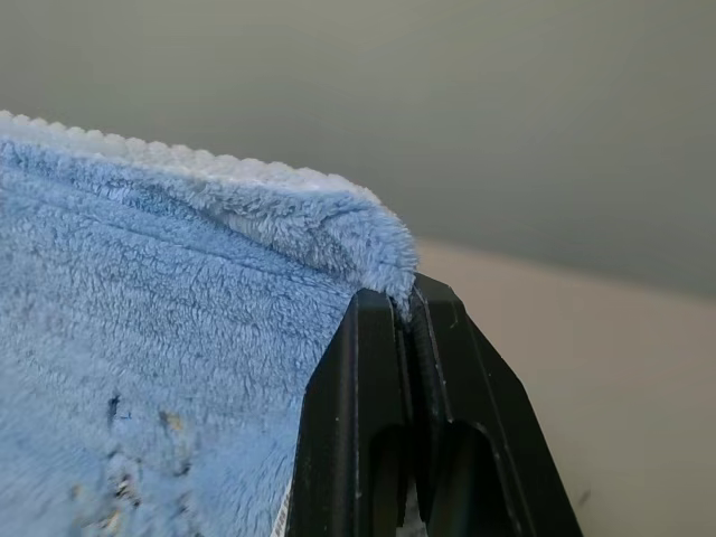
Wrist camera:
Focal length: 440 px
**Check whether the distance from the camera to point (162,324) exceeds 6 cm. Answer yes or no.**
yes

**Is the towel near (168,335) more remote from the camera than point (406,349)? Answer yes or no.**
yes

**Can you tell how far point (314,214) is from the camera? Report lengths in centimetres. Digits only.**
9.4

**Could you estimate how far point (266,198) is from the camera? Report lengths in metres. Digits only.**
0.096

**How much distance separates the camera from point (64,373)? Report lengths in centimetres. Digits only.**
13.4

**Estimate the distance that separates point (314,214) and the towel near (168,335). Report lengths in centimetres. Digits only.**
5.6

